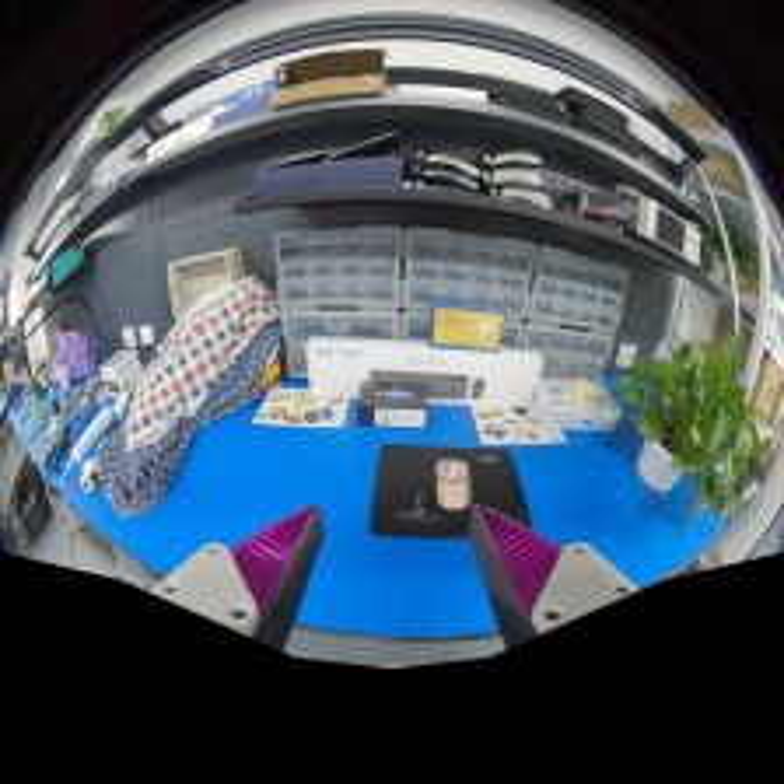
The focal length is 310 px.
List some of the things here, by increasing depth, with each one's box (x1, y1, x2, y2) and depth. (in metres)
1. dark blue box: [256, 158, 402, 196], 0.453 m
2. black mouse pad: [371, 444, 532, 539], 0.498 m
3. pink computer mouse: [434, 458, 472, 511], 0.510 m
4. patterned fabric cloth: [126, 276, 276, 448], 0.591 m
5. yellow box: [430, 304, 504, 350], 0.614 m
6. small black box: [357, 382, 427, 427], 0.627 m
7. sticker sheet: [472, 406, 567, 444], 0.656 m
8. white keyboard box: [304, 336, 542, 406], 0.685 m
9. sticker sheet: [252, 388, 346, 427], 0.692 m

